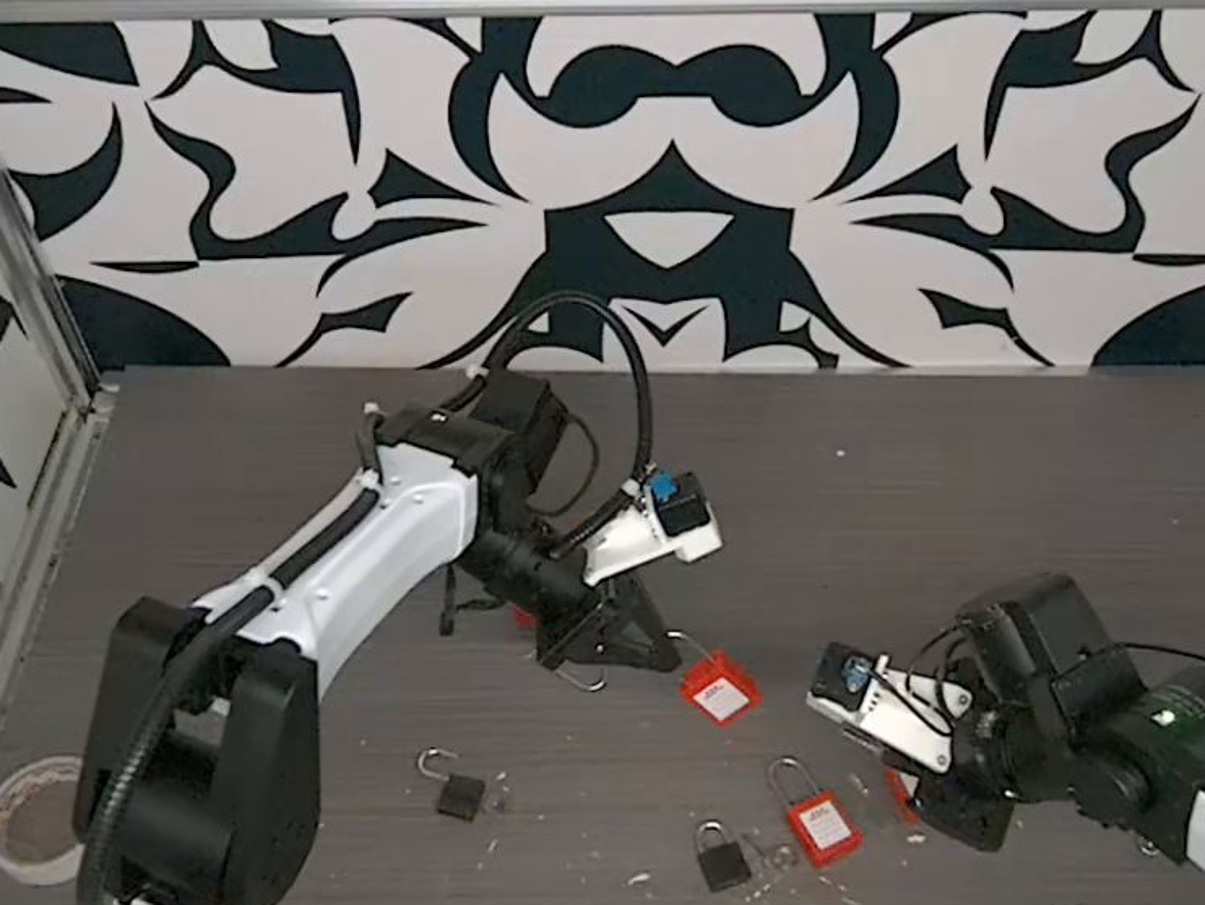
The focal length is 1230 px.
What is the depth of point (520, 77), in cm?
104.4
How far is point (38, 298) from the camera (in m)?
1.180
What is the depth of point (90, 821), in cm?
54.2
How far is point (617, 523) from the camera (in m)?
0.794
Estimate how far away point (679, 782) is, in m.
0.962
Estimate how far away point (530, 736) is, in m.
0.989
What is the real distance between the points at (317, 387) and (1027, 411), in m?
0.730
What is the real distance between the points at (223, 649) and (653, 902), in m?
0.466
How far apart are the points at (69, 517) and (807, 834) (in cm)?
72.7
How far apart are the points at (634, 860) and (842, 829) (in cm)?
15.7
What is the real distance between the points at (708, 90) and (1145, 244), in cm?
45.7
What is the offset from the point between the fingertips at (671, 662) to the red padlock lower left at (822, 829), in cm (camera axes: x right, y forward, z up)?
11.5, 5.4, -13.2
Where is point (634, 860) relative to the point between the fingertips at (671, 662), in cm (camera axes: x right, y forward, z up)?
-2.5, 5.9, -15.6
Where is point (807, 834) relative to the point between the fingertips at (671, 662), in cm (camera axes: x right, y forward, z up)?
10.4, 5.4, -13.5
